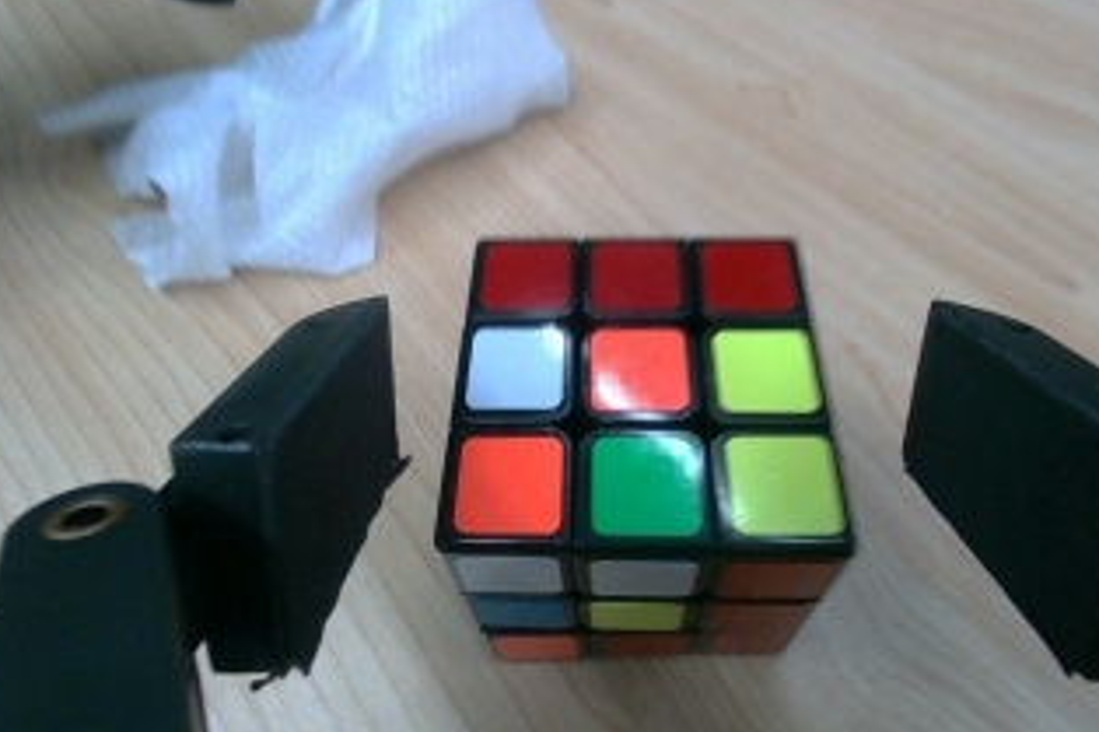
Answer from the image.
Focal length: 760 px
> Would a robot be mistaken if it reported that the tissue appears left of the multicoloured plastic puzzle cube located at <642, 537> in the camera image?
No
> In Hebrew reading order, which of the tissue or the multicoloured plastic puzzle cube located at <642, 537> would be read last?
The tissue
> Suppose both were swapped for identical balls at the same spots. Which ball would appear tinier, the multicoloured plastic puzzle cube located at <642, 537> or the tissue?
The tissue
